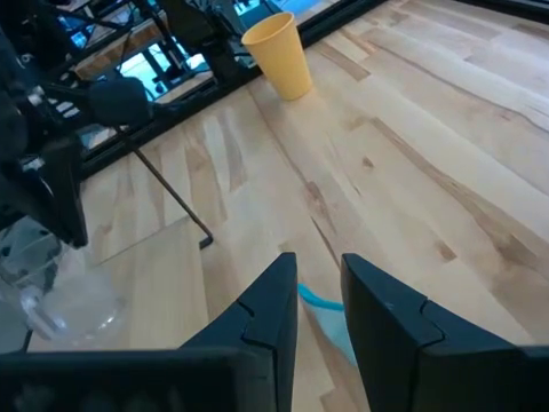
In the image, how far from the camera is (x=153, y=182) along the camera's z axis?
0.606 m

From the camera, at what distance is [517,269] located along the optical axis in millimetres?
266

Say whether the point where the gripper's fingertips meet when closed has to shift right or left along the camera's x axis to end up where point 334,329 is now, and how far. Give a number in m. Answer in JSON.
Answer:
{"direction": "right", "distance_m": 0.031}

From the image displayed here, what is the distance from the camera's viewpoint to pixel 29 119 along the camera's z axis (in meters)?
0.259

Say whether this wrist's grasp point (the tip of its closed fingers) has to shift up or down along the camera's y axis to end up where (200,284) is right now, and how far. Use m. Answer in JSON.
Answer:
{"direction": "down", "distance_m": 0.053}

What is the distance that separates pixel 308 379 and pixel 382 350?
232 mm

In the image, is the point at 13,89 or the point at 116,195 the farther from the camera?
the point at 116,195

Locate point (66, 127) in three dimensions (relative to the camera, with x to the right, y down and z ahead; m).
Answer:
(-0.151, -0.057, 0.277)

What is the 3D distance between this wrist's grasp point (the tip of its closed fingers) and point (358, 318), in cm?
2.1

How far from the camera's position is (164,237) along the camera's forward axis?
1.331 feet

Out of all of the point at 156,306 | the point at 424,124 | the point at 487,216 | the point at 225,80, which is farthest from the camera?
the point at 225,80

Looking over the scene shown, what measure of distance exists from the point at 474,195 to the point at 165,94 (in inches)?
26.88

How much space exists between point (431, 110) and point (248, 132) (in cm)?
26.9

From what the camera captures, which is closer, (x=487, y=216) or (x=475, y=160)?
(x=487, y=216)

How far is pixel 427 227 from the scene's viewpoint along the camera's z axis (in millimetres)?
325

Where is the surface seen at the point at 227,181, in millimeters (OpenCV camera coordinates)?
(-64, -33, 513)

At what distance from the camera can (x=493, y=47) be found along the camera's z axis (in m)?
0.451

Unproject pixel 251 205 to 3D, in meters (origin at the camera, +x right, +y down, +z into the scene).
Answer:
(-0.028, -0.001, 0.455)

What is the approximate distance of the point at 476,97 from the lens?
40.6cm

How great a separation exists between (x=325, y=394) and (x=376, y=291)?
8.85 inches

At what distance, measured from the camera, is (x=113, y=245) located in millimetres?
533

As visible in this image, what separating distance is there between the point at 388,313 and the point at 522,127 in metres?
0.366

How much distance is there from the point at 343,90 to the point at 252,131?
0.149 meters

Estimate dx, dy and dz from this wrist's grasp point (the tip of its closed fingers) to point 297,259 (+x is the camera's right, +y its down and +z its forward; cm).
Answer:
(0.8, 3.4, 25.9)

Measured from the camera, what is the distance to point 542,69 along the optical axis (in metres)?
0.389

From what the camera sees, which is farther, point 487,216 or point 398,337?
point 487,216

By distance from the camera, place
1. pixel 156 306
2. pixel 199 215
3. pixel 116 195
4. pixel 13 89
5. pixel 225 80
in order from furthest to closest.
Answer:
pixel 225 80, pixel 116 195, pixel 199 215, pixel 156 306, pixel 13 89
